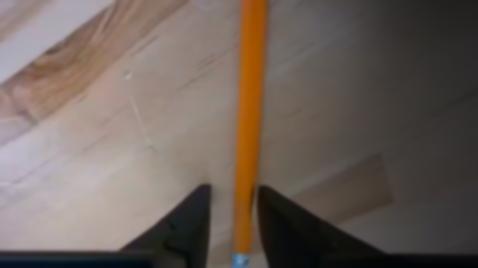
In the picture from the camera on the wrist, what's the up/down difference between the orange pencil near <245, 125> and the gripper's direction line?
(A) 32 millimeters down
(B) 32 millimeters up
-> B
